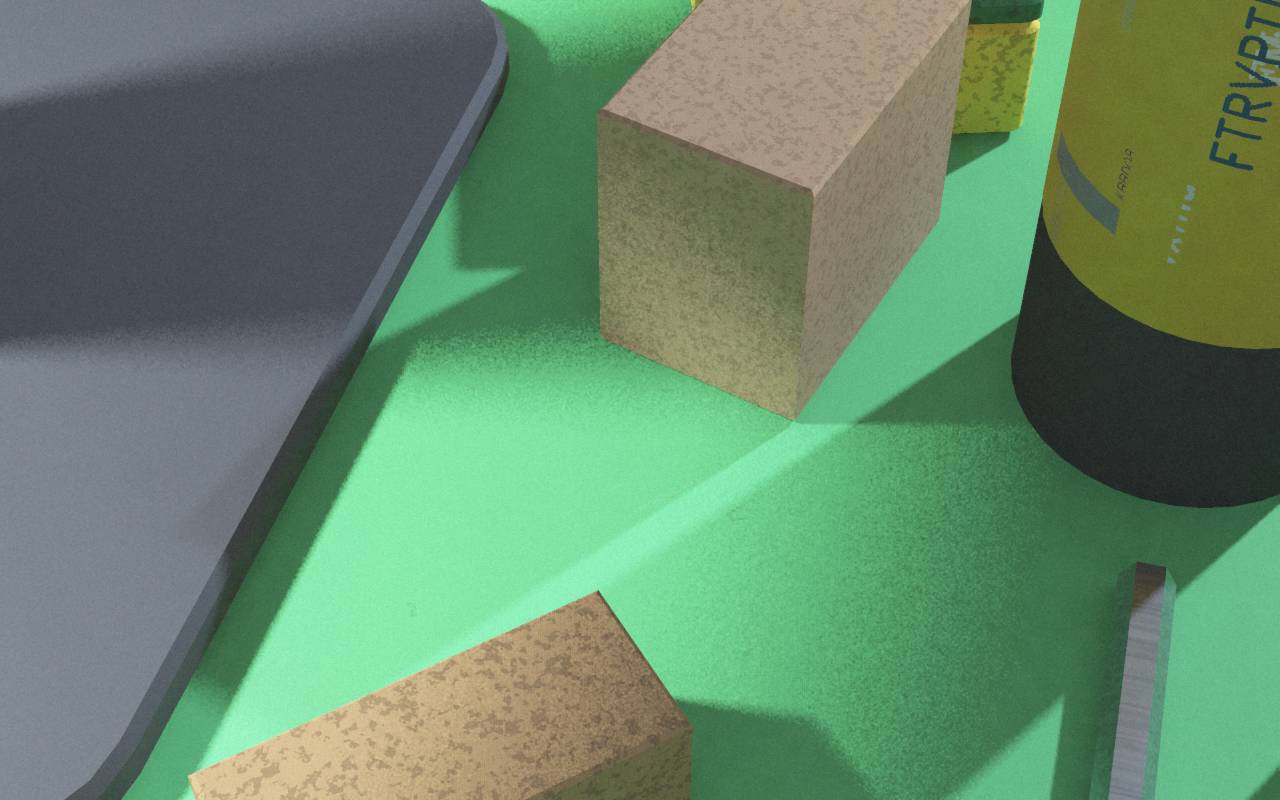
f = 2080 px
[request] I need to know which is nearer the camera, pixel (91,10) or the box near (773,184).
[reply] The box near (773,184).
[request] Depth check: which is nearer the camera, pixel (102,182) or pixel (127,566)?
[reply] Pixel (127,566).
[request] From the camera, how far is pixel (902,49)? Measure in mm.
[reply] Around 355 mm.
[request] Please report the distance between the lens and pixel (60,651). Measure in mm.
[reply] Around 326 mm.
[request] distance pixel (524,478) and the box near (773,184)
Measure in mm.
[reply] Around 70 mm.
